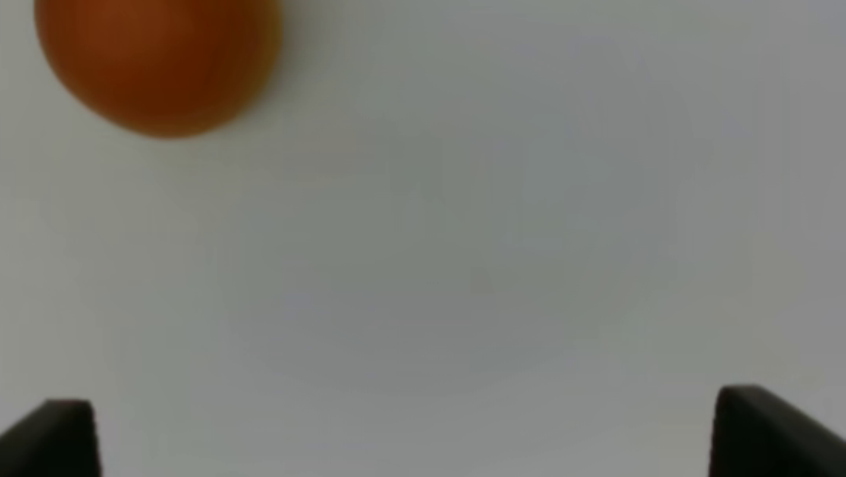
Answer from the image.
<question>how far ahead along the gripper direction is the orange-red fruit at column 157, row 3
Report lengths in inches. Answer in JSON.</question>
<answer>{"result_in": 5.1}</answer>
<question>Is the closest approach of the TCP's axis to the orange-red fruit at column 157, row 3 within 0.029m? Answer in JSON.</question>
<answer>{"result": false}</answer>
